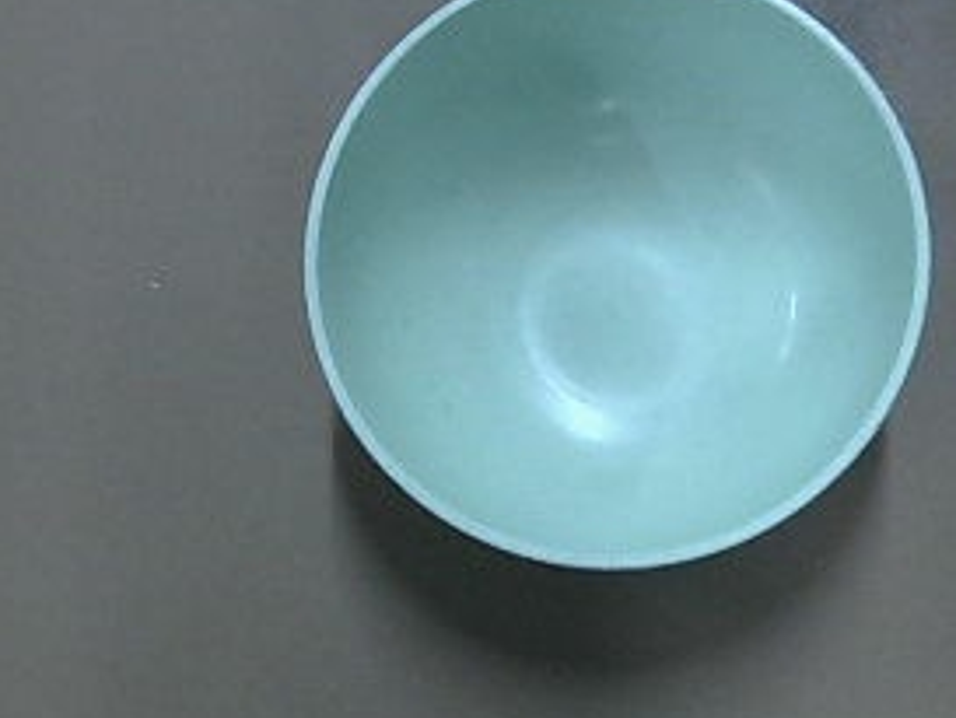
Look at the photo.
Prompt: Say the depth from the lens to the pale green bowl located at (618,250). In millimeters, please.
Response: 398

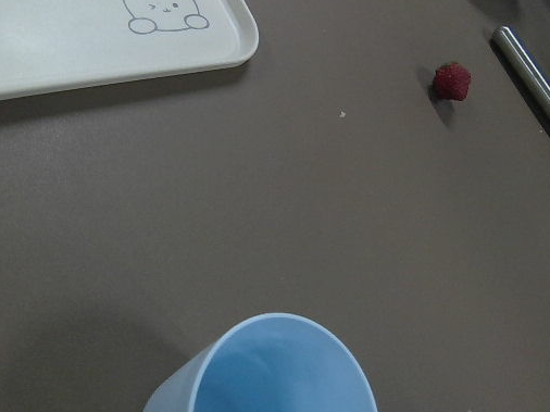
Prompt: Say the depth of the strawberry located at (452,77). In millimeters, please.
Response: 434

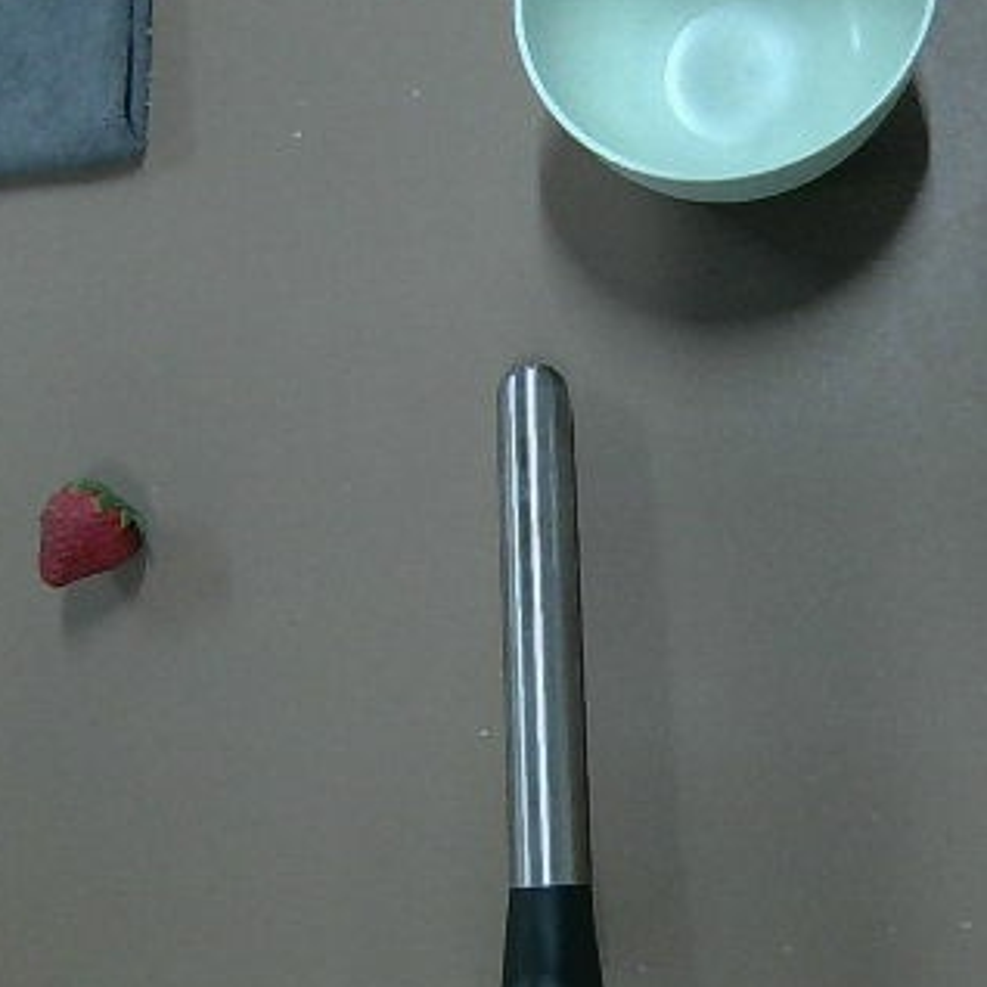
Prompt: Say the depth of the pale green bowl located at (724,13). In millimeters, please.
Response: 500

